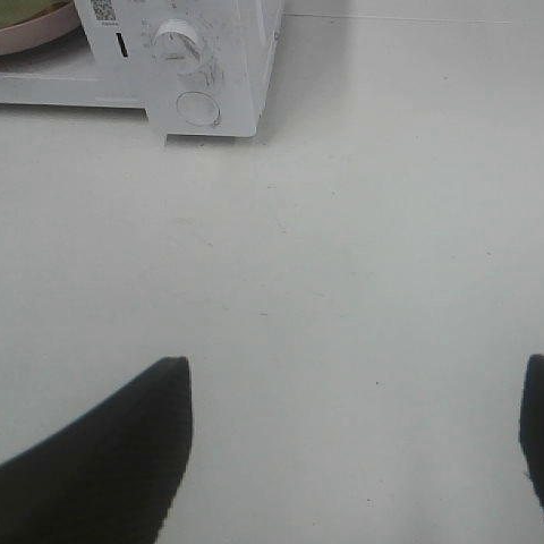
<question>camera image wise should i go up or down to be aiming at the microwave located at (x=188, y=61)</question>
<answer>Up.</answer>
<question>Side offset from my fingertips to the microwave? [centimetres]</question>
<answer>Left 12.2 centimeters.</answer>
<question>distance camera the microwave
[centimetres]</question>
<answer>Approx. 43.6 centimeters.</answer>
